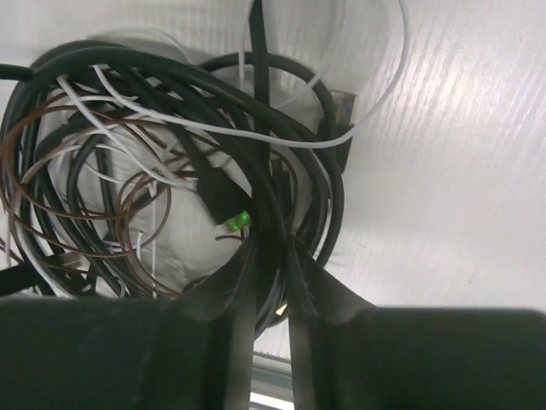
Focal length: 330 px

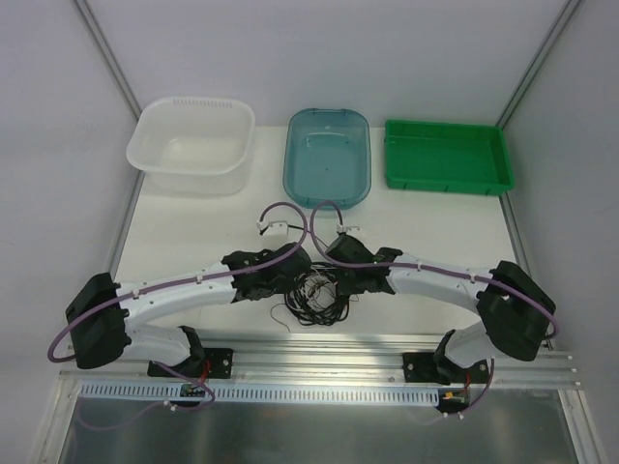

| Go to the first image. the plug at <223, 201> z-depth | 5in |
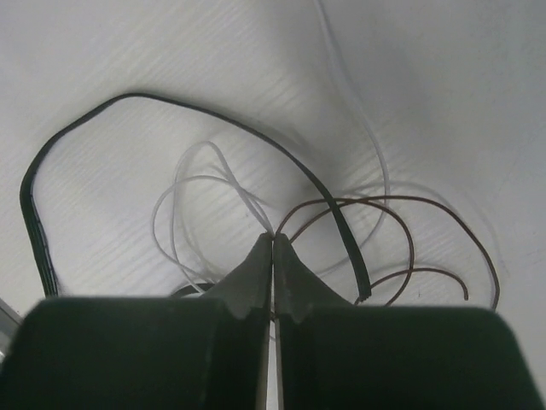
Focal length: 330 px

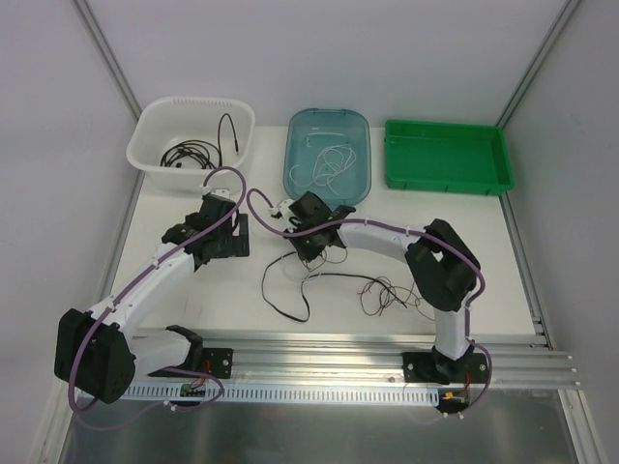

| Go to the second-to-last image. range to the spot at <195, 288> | 8in |
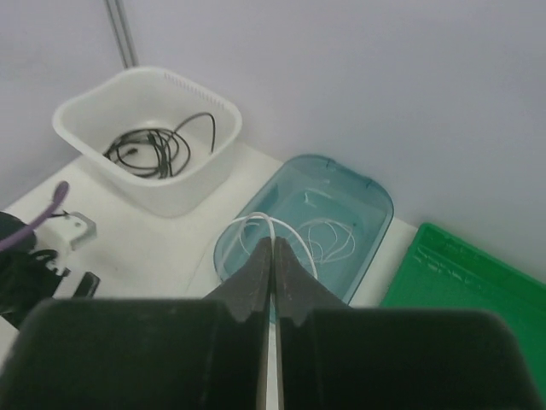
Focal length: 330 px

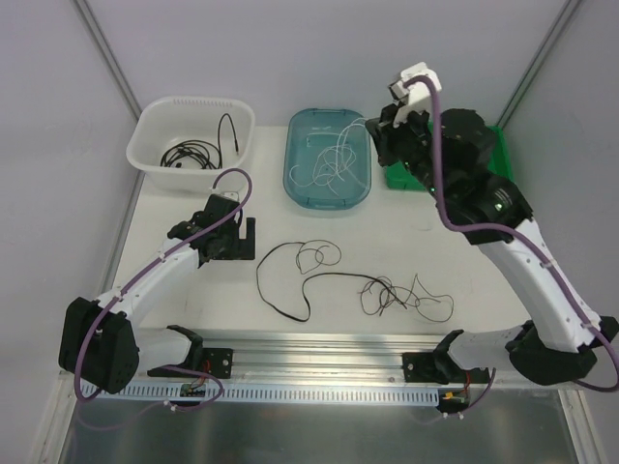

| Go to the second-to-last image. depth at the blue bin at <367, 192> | 29in |
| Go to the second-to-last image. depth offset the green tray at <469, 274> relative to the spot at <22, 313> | 13in |
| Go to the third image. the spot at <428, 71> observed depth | 6in |
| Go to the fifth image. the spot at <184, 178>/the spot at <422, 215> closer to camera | the spot at <184, 178> |
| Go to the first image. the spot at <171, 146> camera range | 6in |
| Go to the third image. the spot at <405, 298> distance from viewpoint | 7in |
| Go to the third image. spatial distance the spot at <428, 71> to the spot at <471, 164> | 2in |
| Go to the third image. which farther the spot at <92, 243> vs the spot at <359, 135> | the spot at <92, 243> |
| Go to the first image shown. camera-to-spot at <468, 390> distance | 1in |
